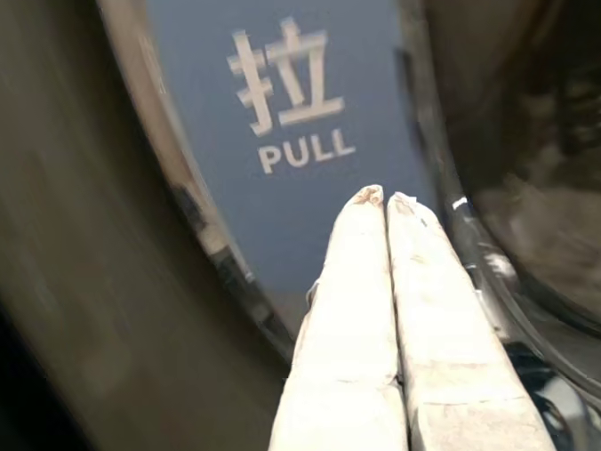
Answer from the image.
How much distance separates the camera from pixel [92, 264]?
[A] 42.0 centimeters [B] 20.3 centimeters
[B] 20.3 centimeters
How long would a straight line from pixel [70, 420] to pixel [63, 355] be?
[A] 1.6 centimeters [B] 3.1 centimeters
[B] 3.1 centimeters
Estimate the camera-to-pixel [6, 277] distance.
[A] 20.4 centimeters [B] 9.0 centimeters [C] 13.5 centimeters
[A] 20.4 centimeters
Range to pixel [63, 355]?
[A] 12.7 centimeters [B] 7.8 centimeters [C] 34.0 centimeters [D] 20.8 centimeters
[D] 20.8 centimeters
